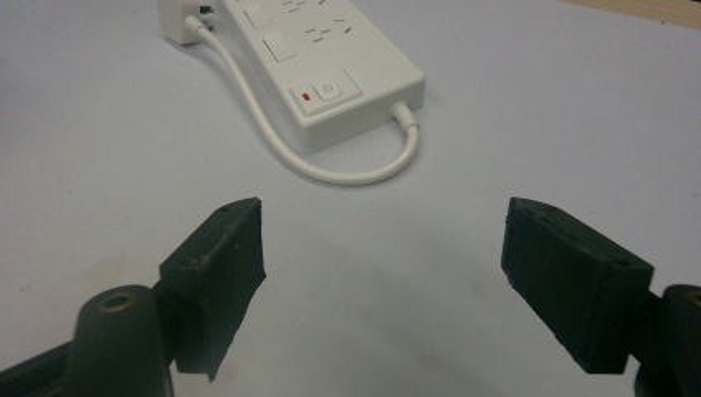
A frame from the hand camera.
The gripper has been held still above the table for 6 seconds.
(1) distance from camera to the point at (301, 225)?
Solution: 19.7 centimetres.
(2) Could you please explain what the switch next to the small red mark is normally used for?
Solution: It is normally used to turn the device on or off.
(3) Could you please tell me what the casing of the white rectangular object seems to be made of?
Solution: It seems to be made of hard plastic.
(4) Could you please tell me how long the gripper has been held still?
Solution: 6 seconds
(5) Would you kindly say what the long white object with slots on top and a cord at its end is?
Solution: A power strip
